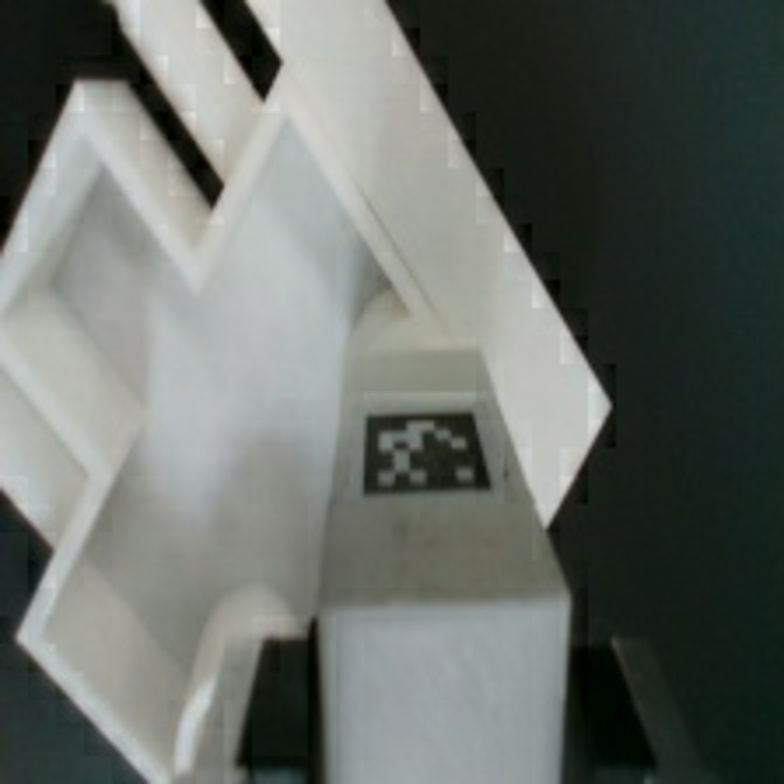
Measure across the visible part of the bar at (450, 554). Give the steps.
Real span ≈ 2.9 cm
Opposite edges: (327, 554), (551, 554)
Span in pixels = 551 − 327 = 224 px
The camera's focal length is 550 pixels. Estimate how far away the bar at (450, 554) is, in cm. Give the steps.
Distance from the camera = focal length × real span / span in pixels = 550 × 2.9 / 224 = 7.1 cm
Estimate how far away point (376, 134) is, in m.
0.126
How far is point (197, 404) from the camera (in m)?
0.159
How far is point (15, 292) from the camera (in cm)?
13.0
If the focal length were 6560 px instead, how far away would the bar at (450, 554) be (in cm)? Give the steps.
Distance from the camera = focal length × real span / span in pixels = 6560 × 2.9 / 224 = 84.9 cm
